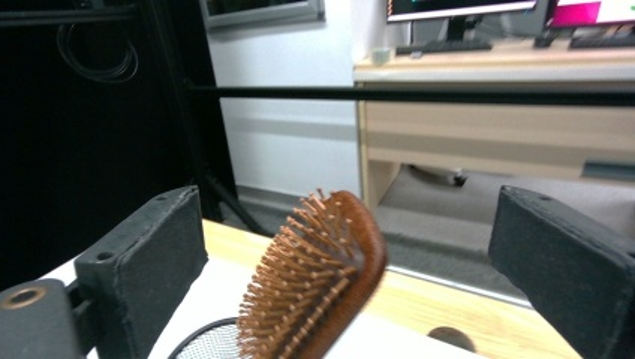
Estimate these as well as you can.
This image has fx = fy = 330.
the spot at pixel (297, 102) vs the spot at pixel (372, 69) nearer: the spot at pixel (372, 69)
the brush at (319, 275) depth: 0.17 m
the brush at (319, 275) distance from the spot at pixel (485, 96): 0.87 m
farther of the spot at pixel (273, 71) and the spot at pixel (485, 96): the spot at pixel (273, 71)
